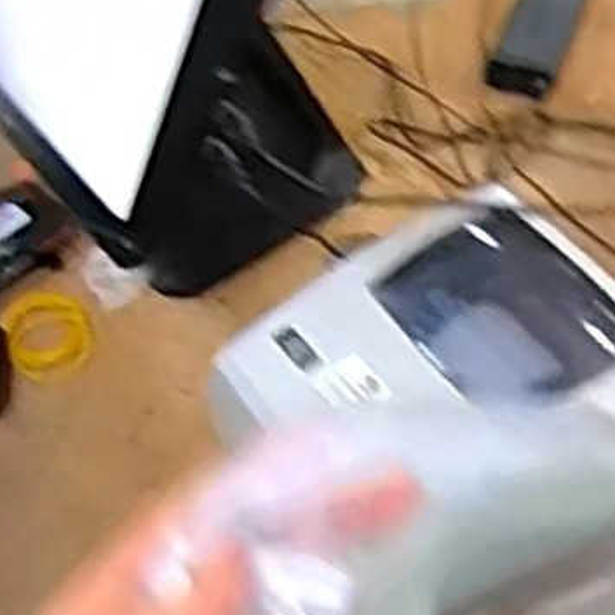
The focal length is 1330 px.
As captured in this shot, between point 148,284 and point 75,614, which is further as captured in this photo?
point 148,284

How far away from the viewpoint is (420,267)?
783 millimetres

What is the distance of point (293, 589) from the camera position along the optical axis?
33.4 cm

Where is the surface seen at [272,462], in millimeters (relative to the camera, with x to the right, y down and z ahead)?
(-9, 41, 354)

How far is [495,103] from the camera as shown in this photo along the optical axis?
1.066 metres

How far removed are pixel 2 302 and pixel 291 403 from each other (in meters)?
0.300

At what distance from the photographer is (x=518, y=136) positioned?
3.322 ft

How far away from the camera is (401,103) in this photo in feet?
3.424

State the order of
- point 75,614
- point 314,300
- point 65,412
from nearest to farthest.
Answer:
1. point 75,614
2. point 314,300
3. point 65,412

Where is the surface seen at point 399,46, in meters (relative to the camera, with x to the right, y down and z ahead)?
(0.077, -0.217, 1.104)

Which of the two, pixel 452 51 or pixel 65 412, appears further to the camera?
pixel 452 51

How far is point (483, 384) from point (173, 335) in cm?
25.1

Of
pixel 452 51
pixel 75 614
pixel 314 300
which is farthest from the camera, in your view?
pixel 452 51

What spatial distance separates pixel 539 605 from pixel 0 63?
0.507 meters

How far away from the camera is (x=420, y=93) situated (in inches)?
41.10

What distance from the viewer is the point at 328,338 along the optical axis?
0.754 meters

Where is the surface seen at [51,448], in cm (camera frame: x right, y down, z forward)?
(-16.7, 9.2, 87.1)

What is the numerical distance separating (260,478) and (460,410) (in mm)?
438

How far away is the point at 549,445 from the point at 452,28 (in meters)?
0.450

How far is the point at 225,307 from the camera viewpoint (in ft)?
3.085

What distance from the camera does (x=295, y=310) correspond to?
0.750 m

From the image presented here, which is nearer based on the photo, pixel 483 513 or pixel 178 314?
pixel 483 513

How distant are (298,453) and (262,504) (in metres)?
0.020
